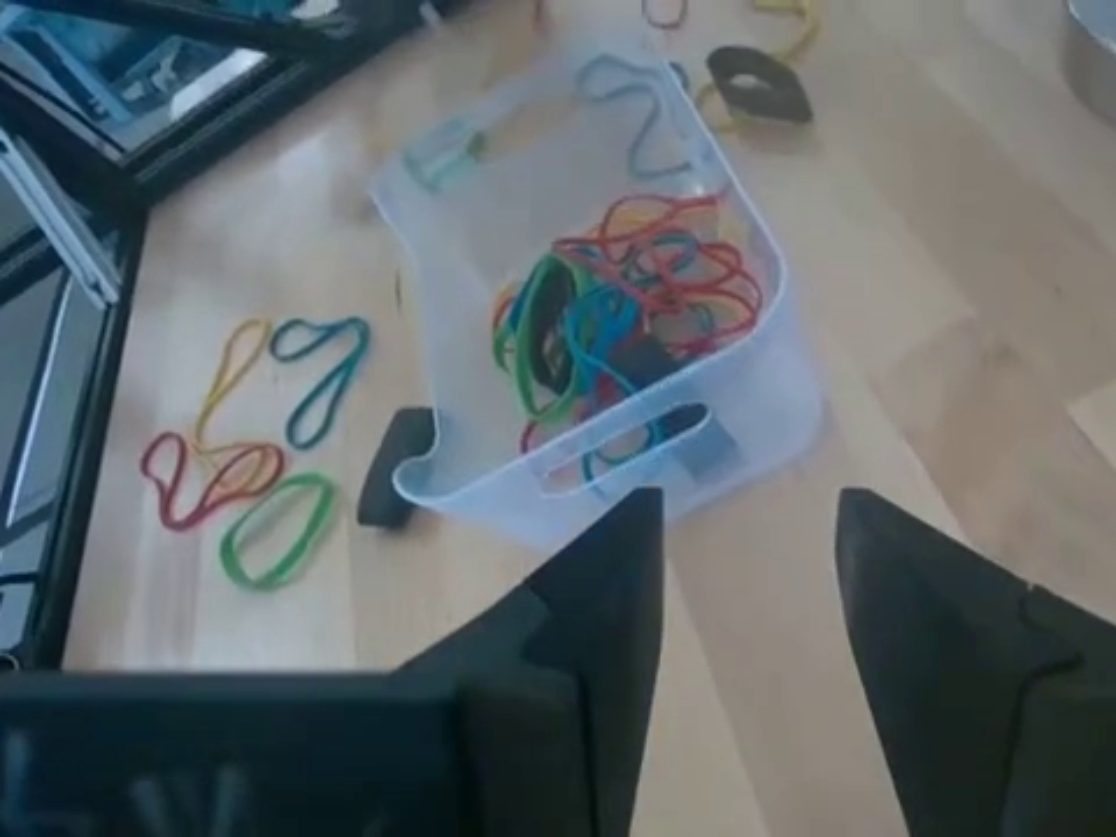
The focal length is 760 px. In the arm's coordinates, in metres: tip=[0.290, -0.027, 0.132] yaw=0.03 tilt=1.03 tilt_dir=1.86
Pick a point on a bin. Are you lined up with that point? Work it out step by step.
Bin: at (610, 303)
Spot straight below the gripper: (907, 741)
Error right in the image ≈ -0.085 m
Error up in the image ≈ 0.171 m
Image right, in the arm's axes = (cos(yaw), sin(yaw)) = (cos(0.03), sin(0.03)) = (1.000, 0.030)
Image up, in the arm's axes = (-sin(yaw), cos(yaw)) = (-0.030, 1.000)
Move = error right × image right + error up × image up = -0.085 × (1.000, 0.030) + 0.171 × (-0.030, 1.000) = (-0.090, 0.168) m
Goal = tip + move = (0.290, -0.027) + (-0.090, 0.168) = (0.200, 0.141) m
Distance to move = √((-0.090)² + 0.168²) = 0.191 m
Lined up (within 0.02 m)? 0.191 ≥ 0.02, so no
